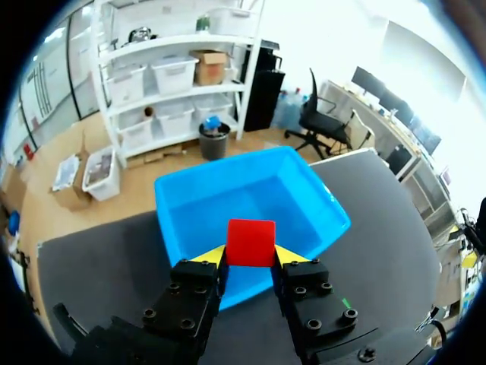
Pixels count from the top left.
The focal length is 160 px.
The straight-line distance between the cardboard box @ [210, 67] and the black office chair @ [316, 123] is 36.5 inches.
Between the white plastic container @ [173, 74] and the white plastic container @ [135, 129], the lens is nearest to the white plastic container @ [173, 74].
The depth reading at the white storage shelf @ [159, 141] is 44.4 inches.
